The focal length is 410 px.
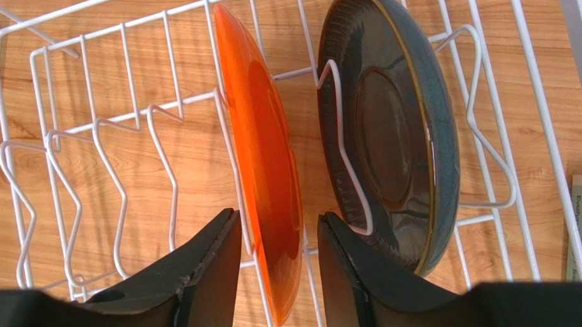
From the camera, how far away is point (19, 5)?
12.15 inches

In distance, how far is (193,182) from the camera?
28.5 centimetres

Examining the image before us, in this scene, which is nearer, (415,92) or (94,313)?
(94,313)

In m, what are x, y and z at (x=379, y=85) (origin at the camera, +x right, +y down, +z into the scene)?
(0.037, -0.033, 0.172)

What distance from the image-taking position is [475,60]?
258 mm

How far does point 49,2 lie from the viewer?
305mm

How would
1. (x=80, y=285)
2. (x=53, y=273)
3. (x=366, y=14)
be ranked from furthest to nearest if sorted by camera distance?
(x=53, y=273), (x=80, y=285), (x=366, y=14)

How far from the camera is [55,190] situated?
297 millimetres

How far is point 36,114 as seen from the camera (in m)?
0.303

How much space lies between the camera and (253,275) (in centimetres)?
27.6

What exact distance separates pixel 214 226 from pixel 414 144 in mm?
80

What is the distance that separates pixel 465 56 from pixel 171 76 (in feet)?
0.652

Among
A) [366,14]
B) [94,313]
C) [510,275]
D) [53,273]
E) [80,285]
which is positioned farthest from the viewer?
[53,273]

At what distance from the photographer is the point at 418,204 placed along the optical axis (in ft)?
0.513

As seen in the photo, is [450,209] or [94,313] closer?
[94,313]

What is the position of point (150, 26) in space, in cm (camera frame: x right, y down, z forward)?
(-10.3, -10.0, 29.3)

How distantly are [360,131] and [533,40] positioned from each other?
14.6 centimetres

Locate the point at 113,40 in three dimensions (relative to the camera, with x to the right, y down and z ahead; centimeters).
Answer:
(-13.2, -9.1, 29.7)

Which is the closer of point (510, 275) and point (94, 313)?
point (94, 313)

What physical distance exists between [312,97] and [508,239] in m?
0.154

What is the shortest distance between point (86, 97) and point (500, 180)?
0.962 feet

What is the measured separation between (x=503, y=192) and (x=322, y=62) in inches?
5.51

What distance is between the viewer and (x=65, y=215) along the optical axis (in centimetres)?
29.8
